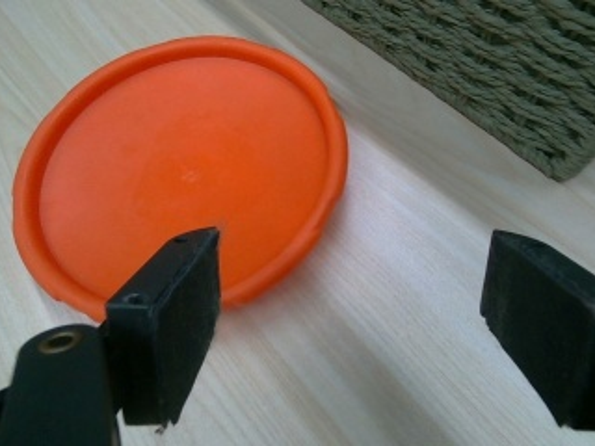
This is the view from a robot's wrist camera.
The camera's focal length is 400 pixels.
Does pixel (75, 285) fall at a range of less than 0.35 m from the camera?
Yes.
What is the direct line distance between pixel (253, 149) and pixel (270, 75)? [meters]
0.041 m.
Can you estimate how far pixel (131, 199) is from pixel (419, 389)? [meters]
0.149 m.
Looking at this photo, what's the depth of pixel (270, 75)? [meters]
0.204 m.
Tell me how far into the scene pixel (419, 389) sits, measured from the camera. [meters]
0.151 m.
